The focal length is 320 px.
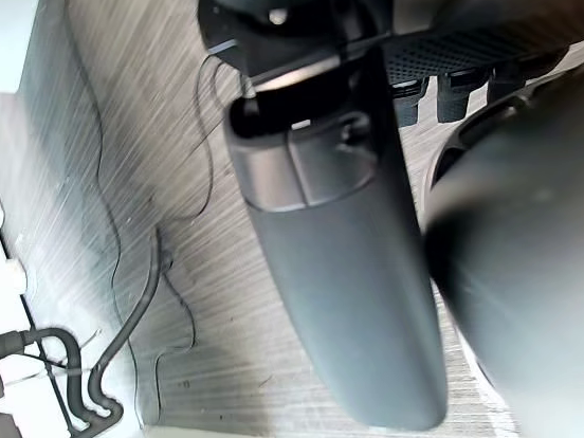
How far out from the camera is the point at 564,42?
0.220ft

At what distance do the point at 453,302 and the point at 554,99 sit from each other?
0.135 feet

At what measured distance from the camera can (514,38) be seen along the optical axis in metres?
0.063

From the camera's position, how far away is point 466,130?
7.3 cm

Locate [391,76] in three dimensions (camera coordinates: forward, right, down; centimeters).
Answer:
(8.1, 2.6, -3.6)

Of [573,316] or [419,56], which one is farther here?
[419,56]

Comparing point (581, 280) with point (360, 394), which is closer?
point (581, 280)

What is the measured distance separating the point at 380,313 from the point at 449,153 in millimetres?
42

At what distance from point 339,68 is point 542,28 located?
0.047 m

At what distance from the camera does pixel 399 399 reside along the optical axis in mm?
63

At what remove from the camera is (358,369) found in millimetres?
61

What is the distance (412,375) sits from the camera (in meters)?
0.060

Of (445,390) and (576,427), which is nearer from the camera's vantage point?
(576,427)

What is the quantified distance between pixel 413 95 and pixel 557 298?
0.089m

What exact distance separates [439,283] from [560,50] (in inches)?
2.75

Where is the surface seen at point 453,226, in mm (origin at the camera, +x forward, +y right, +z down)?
(62, 32, 2)

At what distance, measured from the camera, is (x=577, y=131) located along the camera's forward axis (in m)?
0.048

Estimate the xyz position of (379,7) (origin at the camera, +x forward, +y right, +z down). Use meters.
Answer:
(0.046, 0.013, -0.030)

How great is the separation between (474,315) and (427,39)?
0.181ft

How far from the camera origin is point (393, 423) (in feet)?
0.226

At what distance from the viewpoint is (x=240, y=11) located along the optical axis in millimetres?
44
